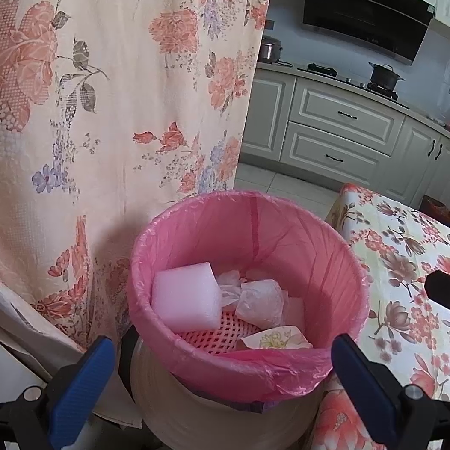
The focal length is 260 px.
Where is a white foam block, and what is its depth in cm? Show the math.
Position in the image: (185, 298)
Edges: (183, 267), (188, 330)
Size in pixels = √((188 − 183)² + (330 − 267)²) = 63 px
True size ≈ 6.9 cm
Distance from the camera = focal length × true size / size in pixels = 260 × 6.9 / 63 = 28.5 cm
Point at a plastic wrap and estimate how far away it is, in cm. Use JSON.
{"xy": [259, 235], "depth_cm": 36.9}
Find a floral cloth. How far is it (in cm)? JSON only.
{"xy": [61, 111], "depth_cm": 15.2}
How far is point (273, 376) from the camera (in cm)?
16.8
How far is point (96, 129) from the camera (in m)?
0.214
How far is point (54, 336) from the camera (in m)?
0.157
